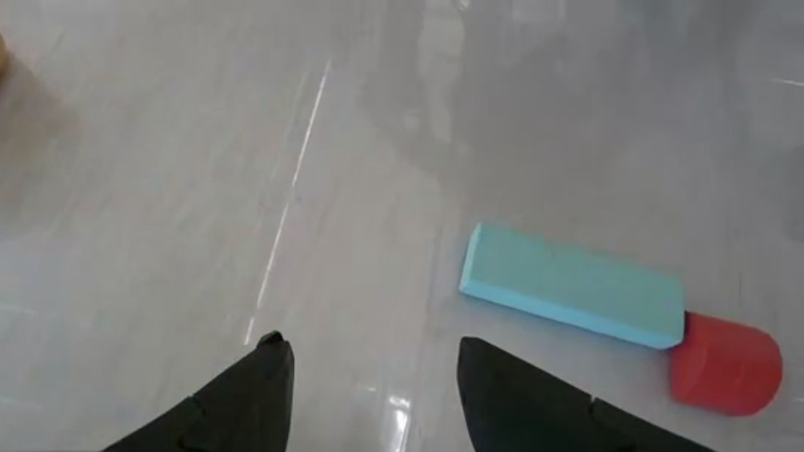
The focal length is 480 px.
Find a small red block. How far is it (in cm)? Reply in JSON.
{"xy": [727, 359], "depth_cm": 18.6}
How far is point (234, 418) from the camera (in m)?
0.068
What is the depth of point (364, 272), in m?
0.214
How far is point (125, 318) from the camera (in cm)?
20.1
